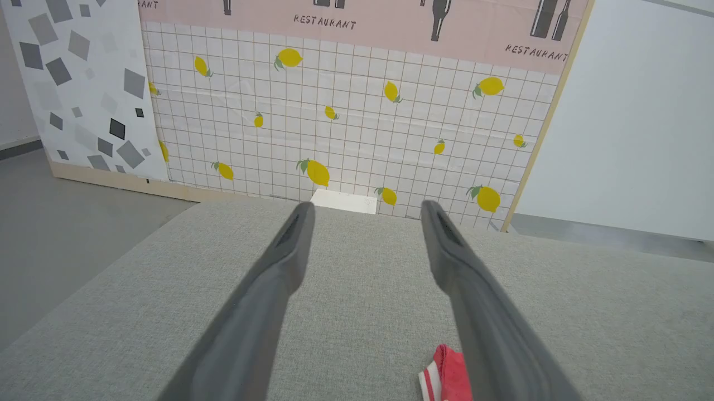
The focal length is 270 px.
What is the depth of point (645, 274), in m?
0.37
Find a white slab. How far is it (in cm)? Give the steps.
Pixel: (333, 199)
Edges: (313, 196), (375, 206)
Size in the image = sqrt((375 - 313)**2 + (206 - 196)**2) = 63 px
Actual size ~ 21.4 cm
Depth = focal length * actual size / size in the image = 270 * 21.4 / 63 = 91.7 cm
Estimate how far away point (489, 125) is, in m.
0.82
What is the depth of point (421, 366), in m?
0.22
